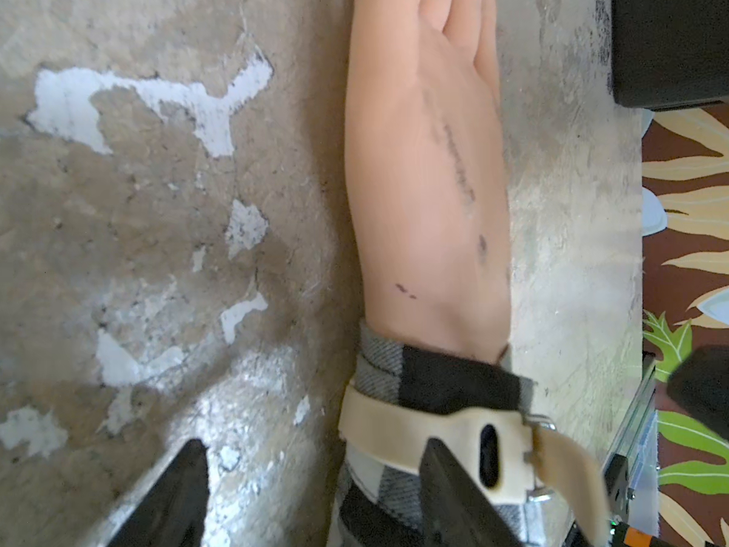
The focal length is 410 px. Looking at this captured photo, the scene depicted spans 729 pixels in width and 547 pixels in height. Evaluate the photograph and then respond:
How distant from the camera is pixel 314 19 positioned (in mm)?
124

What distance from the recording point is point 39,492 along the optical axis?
8.2 cm

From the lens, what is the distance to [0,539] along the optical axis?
78mm

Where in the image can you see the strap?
(437, 428)

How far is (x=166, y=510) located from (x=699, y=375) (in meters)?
0.119

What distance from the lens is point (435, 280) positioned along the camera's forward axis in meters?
0.125

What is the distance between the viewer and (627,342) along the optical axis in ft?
1.636

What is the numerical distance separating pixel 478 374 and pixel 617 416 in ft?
1.426

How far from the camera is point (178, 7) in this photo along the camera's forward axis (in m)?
0.091

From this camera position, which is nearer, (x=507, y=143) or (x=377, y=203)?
(x=377, y=203)

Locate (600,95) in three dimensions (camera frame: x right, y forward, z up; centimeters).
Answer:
(20.2, 36.7, 14.6)

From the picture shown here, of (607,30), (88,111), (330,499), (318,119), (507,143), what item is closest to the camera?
(88,111)

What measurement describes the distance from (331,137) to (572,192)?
0.836 feet

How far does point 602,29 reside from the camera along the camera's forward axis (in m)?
0.360

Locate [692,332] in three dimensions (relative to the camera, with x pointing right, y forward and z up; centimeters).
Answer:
(42.2, 59.2, -6.8)

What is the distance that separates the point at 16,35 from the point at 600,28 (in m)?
0.422

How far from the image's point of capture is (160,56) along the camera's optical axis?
0.294 feet

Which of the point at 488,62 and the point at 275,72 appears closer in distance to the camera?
the point at 275,72
